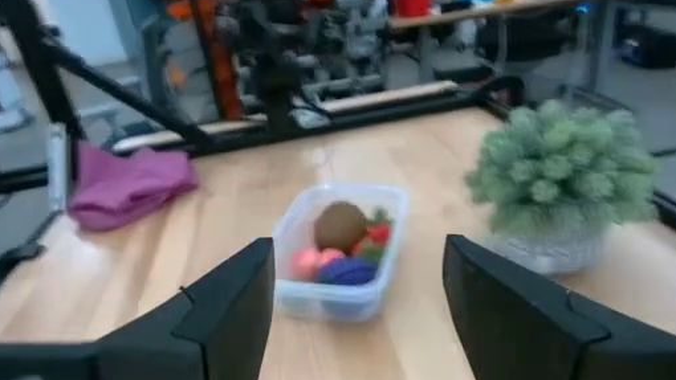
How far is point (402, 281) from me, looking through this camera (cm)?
42 centimetres
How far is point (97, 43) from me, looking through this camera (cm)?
540 centimetres
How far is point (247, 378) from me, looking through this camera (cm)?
8 centimetres
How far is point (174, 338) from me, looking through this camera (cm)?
6 centimetres
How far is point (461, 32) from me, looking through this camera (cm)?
454 centimetres
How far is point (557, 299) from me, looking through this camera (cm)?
7 centimetres
